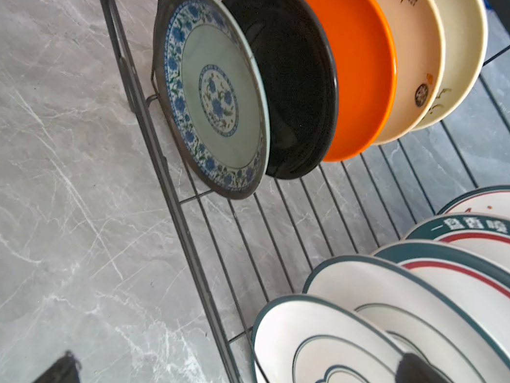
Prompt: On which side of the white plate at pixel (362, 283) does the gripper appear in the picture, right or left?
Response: left

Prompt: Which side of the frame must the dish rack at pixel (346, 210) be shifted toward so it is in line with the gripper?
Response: left

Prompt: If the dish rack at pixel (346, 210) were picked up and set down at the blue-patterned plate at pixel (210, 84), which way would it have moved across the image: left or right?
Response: left

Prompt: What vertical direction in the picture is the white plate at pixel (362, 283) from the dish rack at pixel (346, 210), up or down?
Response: down

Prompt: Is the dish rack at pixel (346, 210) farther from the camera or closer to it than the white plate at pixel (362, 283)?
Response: farther

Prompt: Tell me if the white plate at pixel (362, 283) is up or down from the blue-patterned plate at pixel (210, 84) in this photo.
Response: down

